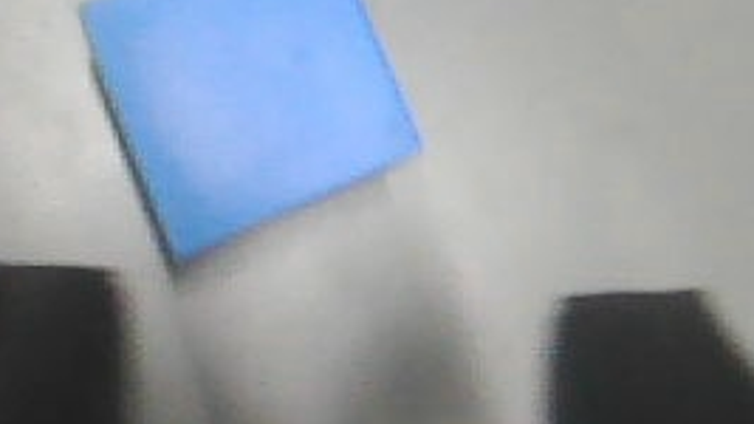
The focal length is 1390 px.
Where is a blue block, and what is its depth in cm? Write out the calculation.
Location: (252, 94)
Opposite edges: (121, 137), (375, 33)
Apparent span = sqrt((375 - 121)^2 + (137 - 33)^2) = 274 px
True span ≈ 3.6 cm
Depth = focal length * true span / apparent span = 1390 * 3.6 / 274 = 18.3 cm
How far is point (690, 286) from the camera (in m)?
0.222
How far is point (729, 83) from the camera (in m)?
0.228
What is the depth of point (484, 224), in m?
0.218
